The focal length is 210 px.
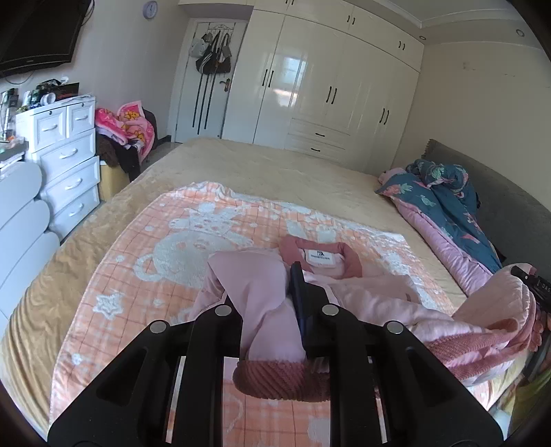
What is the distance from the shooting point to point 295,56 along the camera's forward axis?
1983 millimetres

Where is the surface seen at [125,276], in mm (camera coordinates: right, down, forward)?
(-317, 122, 355)

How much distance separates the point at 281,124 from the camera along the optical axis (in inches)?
96.26

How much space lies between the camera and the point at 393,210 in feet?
3.880

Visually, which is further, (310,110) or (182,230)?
(310,110)

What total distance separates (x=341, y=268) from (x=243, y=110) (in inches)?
93.28

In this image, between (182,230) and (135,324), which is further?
(182,230)

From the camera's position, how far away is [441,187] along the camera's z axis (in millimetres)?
1112

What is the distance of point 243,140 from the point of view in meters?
2.521

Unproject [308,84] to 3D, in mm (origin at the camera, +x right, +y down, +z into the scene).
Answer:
(401, -1638, 2178)

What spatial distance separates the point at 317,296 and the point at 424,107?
314.3 centimetres

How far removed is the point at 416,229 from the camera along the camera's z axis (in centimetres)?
99.4

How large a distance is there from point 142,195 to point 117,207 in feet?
0.350

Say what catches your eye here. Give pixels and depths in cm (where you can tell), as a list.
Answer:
- grey headboard (499, 210)
- pale pink quilted jacket (372, 303)
- dark pink collar (352, 261): 55.4 cm
- beige bed (269, 169): 119.4 cm

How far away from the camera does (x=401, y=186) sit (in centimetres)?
120.6

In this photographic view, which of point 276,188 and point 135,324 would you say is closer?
point 135,324

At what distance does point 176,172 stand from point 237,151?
23.83 inches

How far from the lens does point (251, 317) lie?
0.076 meters
